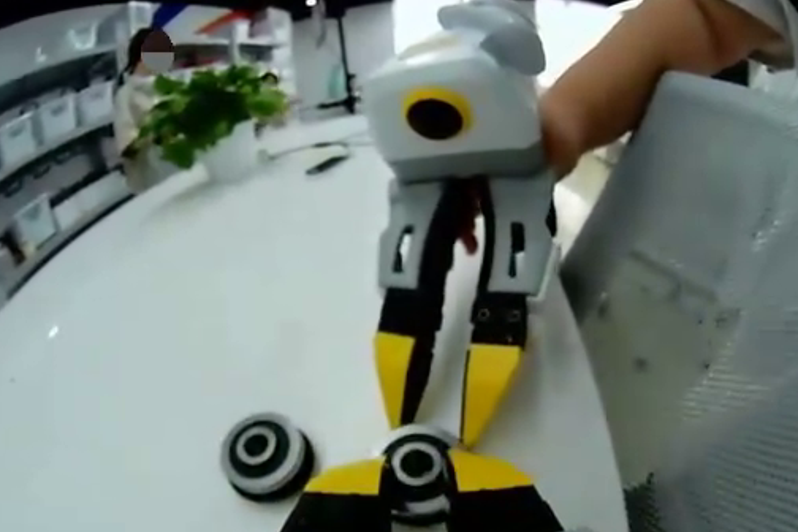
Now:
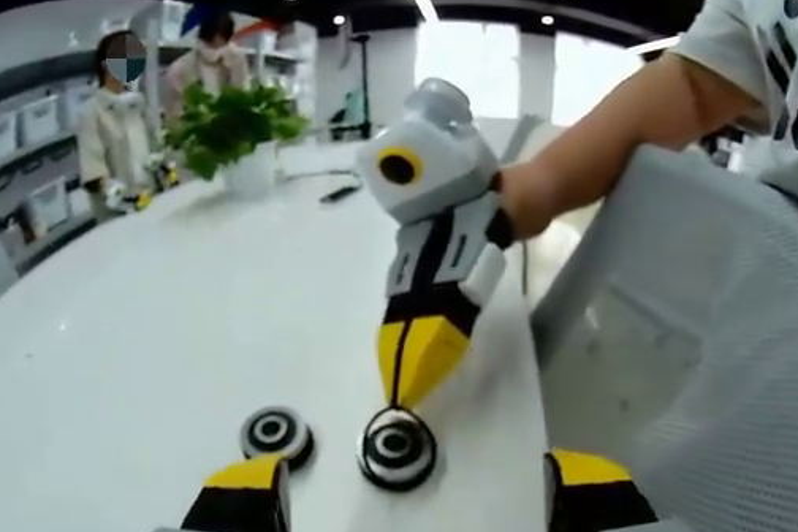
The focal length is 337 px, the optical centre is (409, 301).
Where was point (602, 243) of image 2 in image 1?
[632, 184]
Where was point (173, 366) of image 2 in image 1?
[149, 373]
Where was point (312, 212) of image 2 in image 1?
[299, 186]
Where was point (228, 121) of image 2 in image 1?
[202, 104]
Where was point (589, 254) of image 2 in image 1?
[620, 196]
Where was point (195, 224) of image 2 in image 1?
[176, 215]
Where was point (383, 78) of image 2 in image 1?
[362, 53]
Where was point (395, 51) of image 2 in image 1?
[372, 26]
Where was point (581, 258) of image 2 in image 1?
[611, 201]
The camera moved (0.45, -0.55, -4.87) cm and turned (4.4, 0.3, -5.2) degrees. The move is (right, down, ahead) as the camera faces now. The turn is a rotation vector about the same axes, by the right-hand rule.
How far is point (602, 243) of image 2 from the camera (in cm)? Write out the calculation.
In image 1: (632, 184)
Lens distortion: too large to triangulate
Estimated depth ≈ 25.0 cm
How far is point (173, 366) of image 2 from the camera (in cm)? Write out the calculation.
In image 1: (149, 373)
Lens distortion: too large to triangulate
Estimated depth ≈ 23.9 cm
